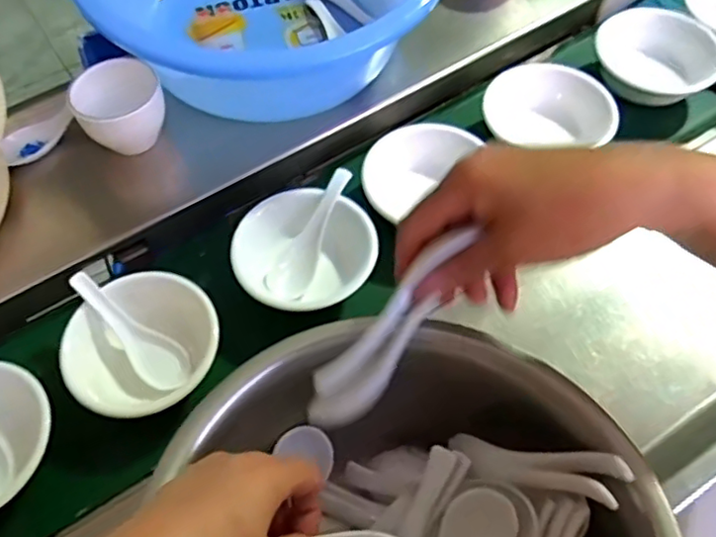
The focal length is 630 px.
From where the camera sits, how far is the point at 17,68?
205.0 cm

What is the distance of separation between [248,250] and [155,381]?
12.4 centimetres

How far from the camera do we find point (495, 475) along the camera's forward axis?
1.135ft

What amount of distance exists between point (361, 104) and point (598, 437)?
1.441ft

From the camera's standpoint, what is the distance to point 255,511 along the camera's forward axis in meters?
0.262

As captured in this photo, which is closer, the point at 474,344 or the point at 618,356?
the point at 474,344

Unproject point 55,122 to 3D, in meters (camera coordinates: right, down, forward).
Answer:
(-0.281, -0.136, 0.567)

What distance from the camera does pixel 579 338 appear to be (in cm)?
46.3

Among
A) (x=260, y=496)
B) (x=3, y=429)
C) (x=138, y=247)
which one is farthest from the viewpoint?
(x=138, y=247)

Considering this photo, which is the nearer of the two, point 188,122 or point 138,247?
point 138,247

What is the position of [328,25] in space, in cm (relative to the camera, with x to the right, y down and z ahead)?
(-2.9, -23.9, 61.7)

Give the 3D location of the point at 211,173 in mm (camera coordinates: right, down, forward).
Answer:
(-151, -98, 637)

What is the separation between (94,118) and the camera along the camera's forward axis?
513mm

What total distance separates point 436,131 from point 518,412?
27.1 cm

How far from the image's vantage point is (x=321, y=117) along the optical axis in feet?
2.154

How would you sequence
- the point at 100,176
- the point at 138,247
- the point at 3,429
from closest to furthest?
the point at 3,429 < the point at 138,247 < the point at 100,176

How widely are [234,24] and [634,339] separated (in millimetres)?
461

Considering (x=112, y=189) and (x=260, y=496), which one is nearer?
(x=260, y=496)

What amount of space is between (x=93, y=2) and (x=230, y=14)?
18.0 cm

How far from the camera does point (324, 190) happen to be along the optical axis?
1.712 feet

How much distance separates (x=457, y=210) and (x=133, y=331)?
11.38 inches

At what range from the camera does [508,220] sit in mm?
292

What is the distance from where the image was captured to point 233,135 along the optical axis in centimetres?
64.0
